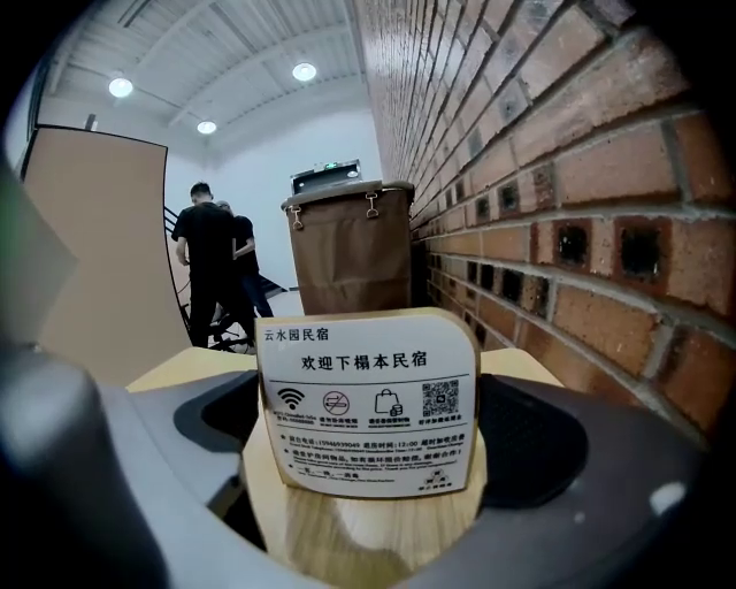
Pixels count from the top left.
- card stand pixel: (368, 420)
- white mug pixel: no white mug in view
